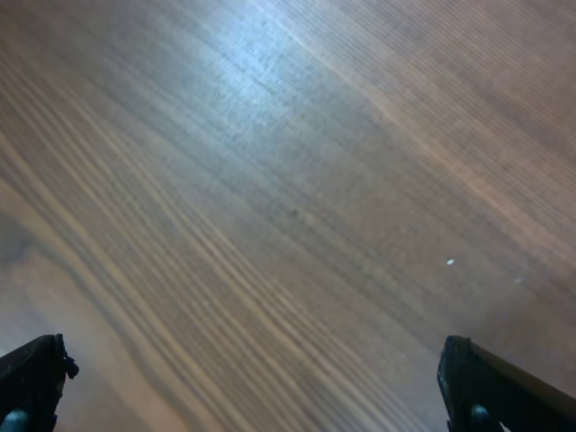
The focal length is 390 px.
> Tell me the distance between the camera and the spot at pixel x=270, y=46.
About 25.8 cm.
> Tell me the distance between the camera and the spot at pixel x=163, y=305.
About 27.8 cm.
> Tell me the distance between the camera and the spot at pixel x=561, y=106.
About 23.4 cm.
